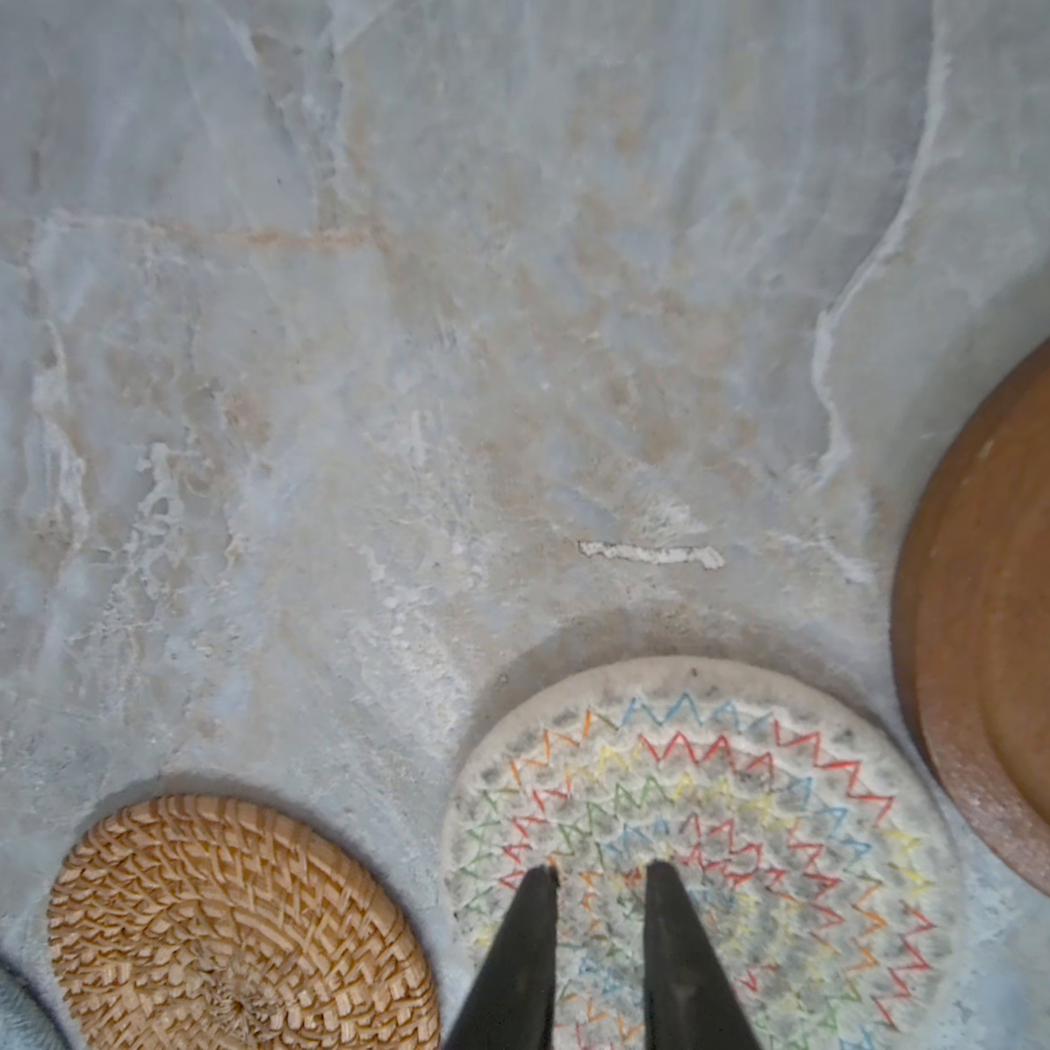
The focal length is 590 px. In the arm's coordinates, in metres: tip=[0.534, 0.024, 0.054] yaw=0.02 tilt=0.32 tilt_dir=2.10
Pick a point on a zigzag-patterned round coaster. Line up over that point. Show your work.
Zigzag-patterned round coaster: at (705, 835)
Spot straight below the gripper: (615, 799)
Error right in the picture ~ 0.018 m
Error up in the picture ~ -0.006 m
Picture right, in the arm's axes = (cos(yaw), sin(yaw)) = (cos(0.02), sin(0.02)) = (1.000, 0.020)
Picture up, in the arm's axes = (-sin(yaw), cos(yaw)) = (-0.020, 1.000)
Move = error right * picture right + error up * picture up = 0.018 * (1.000, 0.020) + (-0.006) * (-0.020, 1.000) = (0.018, -0.006) m
Goal = tip + move = (0.534, 0.024) + (0.018, -0.006) = (0.552, 0.018) m
Length of the move = sqrt(0.018**2 + (-0.006)**2) = 0.019 m
Lined up before the move (within 0.02 m)? 0.019 < 0.02, so yes
